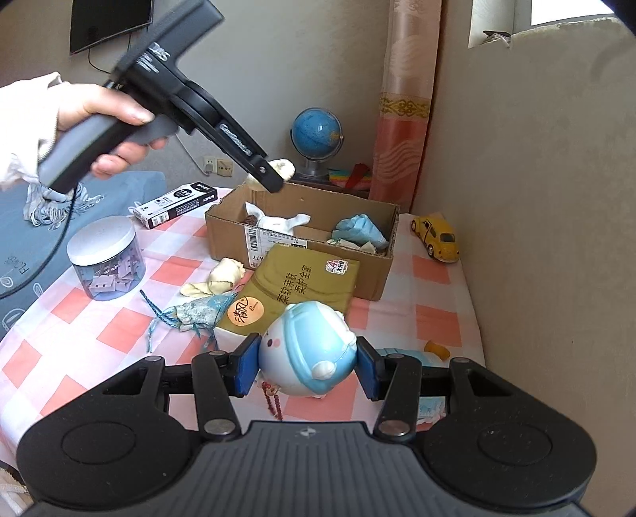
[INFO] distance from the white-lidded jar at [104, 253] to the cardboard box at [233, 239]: 0.160 meters.
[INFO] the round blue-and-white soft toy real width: 0.041 meters.
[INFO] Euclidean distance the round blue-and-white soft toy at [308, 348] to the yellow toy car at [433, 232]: 0.376 meters.
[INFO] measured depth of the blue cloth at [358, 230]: 0.352 meters.
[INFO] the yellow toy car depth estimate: 0.424 meters.
